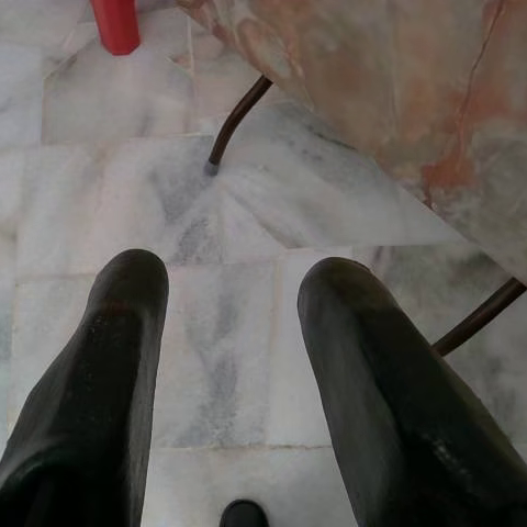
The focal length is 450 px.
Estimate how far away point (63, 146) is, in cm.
86.0
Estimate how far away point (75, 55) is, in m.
0.942
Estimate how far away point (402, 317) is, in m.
0.077
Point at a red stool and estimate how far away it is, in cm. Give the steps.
Location: (115, 15)
Endpoints: (97, 29), (136, 23)
Span in pixels = √((136 - 97)² + (29 - 23)²) = 39 px
Real span ≈ 8.0 cm
Depth = focal length · real span / span in pixels = 450 · 8.0 / 39 = 92.3 cm
